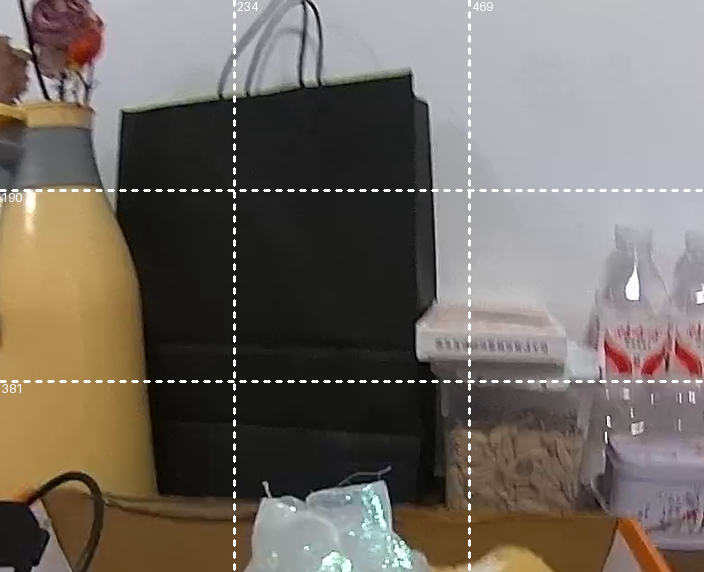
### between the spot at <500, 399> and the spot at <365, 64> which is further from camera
spot at <365, 64>

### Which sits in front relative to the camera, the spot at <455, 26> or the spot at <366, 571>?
spot at <366, 571>

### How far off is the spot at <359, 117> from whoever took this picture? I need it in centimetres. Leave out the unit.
47.6

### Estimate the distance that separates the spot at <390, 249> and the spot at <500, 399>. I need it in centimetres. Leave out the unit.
12.8

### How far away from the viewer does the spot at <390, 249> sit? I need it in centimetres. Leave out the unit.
47.1

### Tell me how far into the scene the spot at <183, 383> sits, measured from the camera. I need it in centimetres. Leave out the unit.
52.0

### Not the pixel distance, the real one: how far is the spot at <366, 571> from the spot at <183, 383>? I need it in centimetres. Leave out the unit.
42.7

